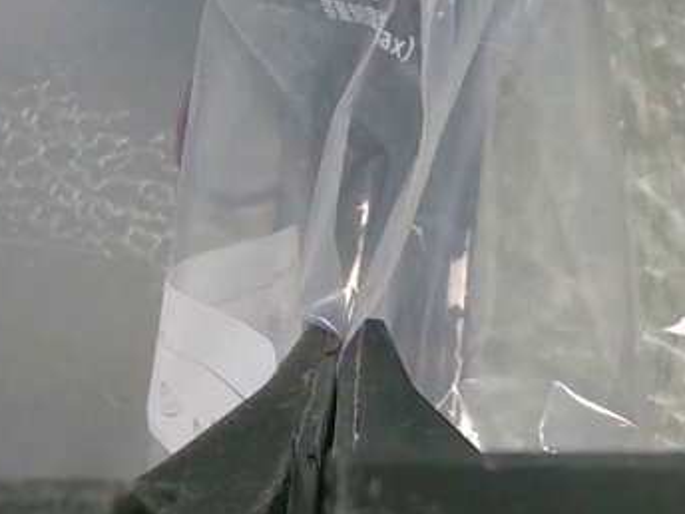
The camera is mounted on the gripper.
How far off is the surface at [114, 42] from whoever took this picture? Tell me briefly.
Around 60.6cm.
What's the range from the camera to the surface at [132, 401]? Tell me briefly.
Around 49.4cm.
Say the depth of the surface at [18, 122]. Tell me briefly.
Approximately 59.8cm.
